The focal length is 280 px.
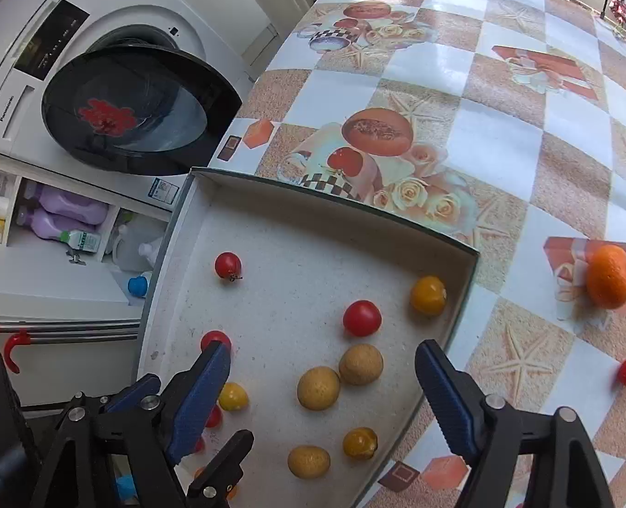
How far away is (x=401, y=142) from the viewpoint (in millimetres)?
180

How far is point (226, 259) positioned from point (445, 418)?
6.64 inches

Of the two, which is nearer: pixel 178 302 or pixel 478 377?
pixel 478 377

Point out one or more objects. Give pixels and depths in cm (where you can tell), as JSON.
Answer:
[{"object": "yellow tomato", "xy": [359, 442], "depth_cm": 14.0}, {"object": "white washing machine", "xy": [53, 48]}, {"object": "desk", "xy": [489, 94], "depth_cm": 15.8}, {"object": "red tomato", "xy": [362, 317], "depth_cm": 15.5}]

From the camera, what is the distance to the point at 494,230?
5.85 inches

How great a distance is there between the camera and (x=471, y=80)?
6.48 inches

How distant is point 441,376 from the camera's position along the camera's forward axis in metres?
0.08

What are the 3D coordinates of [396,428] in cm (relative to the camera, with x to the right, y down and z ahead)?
(5.2, 10.9, 14.8)

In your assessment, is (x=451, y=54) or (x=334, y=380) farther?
(x=451, y=54)

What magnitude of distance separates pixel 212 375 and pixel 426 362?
79 mm

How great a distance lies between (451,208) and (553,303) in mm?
91

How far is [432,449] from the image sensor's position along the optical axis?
13.9 cm

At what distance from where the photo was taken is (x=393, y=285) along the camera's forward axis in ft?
0.54

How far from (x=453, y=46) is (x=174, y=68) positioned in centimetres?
39.7

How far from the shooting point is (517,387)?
0.13 m

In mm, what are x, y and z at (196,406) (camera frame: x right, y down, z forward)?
(-38, 48, 75)

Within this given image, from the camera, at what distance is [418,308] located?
14.5 cm

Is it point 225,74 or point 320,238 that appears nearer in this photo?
point 320,238
